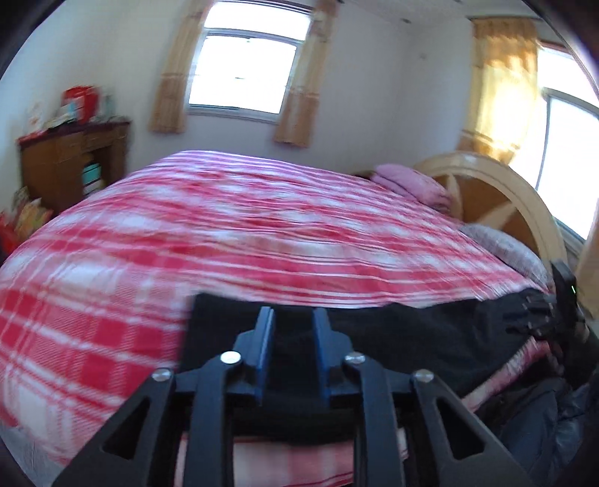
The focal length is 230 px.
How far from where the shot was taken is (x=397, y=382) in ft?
0.212

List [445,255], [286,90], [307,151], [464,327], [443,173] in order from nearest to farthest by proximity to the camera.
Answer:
[464,327]
[445,255]
[443,173]
[286,90]
[307,151]

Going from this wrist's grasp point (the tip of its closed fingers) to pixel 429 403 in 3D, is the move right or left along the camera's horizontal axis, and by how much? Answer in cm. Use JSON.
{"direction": "right", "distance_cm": 4.1}

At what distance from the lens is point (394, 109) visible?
2.122 m

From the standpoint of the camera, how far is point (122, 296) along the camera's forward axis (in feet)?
0.581

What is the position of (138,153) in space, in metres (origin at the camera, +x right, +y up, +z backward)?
(-1.611, 1.076, -1.831)

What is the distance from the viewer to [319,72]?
5.726ft

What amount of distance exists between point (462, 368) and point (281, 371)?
240 millimetres

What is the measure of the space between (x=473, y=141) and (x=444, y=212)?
0.647 meters

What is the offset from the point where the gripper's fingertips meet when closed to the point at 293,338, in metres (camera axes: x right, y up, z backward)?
(0.001, -0.041, -0.071)

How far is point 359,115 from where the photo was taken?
2114 mm

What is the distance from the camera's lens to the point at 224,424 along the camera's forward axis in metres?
0.047

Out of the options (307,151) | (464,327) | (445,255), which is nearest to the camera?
(464,327)

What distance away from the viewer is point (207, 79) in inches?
68.05

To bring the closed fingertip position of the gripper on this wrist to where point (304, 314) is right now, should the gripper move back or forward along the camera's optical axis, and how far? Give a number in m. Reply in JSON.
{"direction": "forward", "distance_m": 0.095}

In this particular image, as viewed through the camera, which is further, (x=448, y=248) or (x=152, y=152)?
(x=152, y=152)

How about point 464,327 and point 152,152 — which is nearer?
point 464,327

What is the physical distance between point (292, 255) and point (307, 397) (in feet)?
0.790

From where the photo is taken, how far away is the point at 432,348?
234 millimetres

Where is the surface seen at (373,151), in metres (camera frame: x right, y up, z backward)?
(0.943, 1.207, -2.349)

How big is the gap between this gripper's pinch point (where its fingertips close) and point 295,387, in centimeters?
7.6

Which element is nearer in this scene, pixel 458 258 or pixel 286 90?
pixel 458 258

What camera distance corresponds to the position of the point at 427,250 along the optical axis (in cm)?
57.2

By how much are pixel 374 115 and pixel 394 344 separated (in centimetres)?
268.0

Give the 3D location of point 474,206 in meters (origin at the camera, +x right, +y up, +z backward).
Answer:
(1.292, 0.351, -1.221)

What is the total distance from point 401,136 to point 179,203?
2.462 m

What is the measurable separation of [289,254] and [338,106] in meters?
2.359
